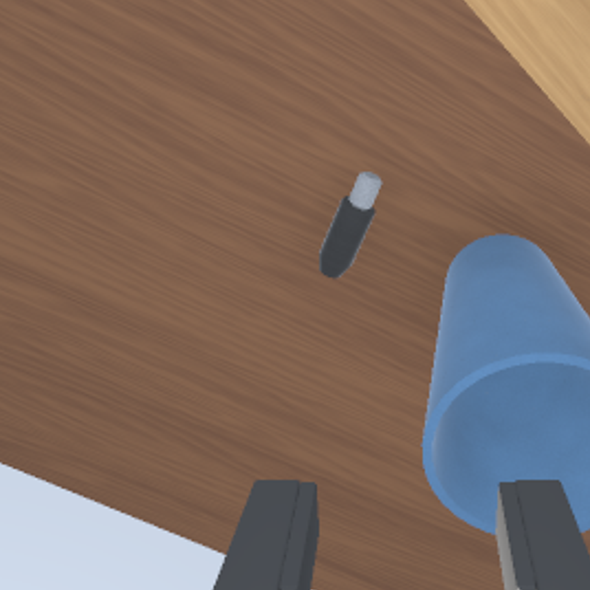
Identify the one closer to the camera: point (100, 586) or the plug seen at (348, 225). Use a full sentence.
Looking at point (100, 586) and the plug seen at (348, 225), the camera sits closer to the plug seen at (348, 225).
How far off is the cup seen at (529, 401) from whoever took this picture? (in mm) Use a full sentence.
Measured from the camera, the cup seen at (529, 401) is 240 mm away.
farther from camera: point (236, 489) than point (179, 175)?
Yes.
